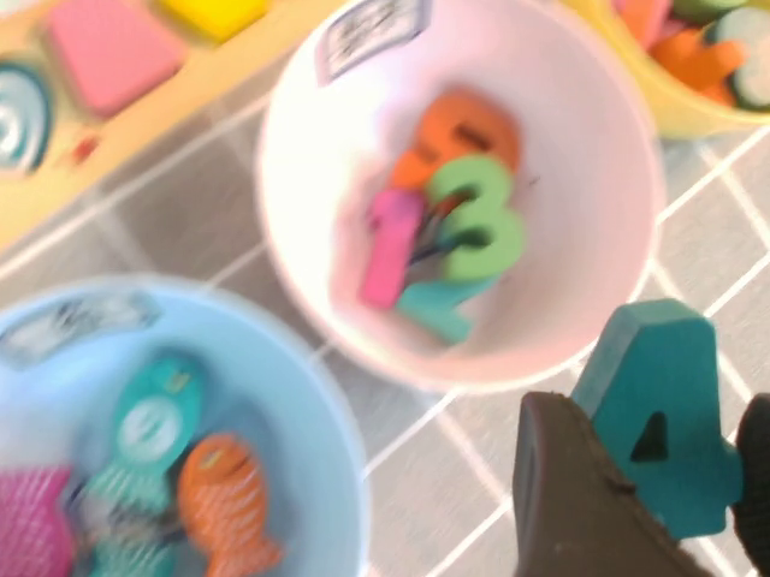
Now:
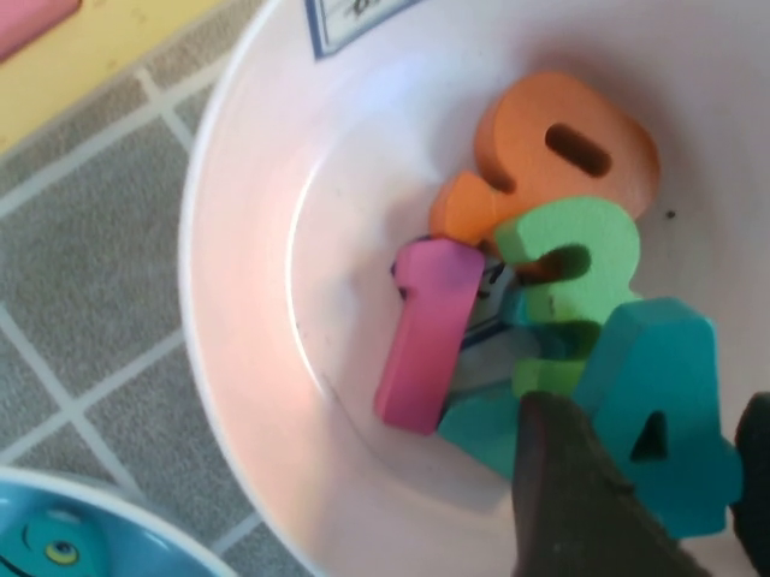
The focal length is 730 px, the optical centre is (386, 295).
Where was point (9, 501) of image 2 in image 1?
[148, 350]
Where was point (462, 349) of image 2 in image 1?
[414, 259]
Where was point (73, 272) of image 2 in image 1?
[178, 224]
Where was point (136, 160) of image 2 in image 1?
[213, 158]
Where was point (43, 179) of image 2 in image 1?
[159, 170]
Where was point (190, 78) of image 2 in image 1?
[243, 111]
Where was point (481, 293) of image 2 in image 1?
[421, 227]
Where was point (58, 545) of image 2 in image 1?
[178, 376]
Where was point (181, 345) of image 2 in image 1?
[243, 266]
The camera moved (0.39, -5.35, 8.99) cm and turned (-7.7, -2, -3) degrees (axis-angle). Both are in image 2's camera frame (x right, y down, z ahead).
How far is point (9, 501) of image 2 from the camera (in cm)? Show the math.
Same point in image 1: (148, 350)
Lens distortion: small
Without the rotation = (148, 350) rotated by (7.7, 2, 3) degrees = (176, 240)
Disparity in y = 240 - 501 = -261 px
Pixels from centre = 240 - 295 = -55 px
Depth = (focal length * move down - pixels from centre * move ahead) / disparity = (730 * (-5.35) - (-55) * 8.99) / (-261) = (-3905.5 - (-494.45)) / (-261) = -3411.05 / (-261) = 13.1 cm
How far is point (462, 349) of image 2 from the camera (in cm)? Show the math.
Same point in image 1: (414, 259)
Lens distortion: small
Without the rotation = (414, 259) rotated by (7.7, 2, 3) degrees = (445, 161)
Disparity in y = 161 - 349 = -188 px
Pixels from centre = 161 - 295 = -134 px
Depth = (focal length * move down - pixels from centre * move ahead) / disparity = (730 * (-5.35) - (-134) * 8.99) / (-188) = (-3905.5 - (-1204.66)) / (-188) = -2700.84 / (-188) = 14.4 cm
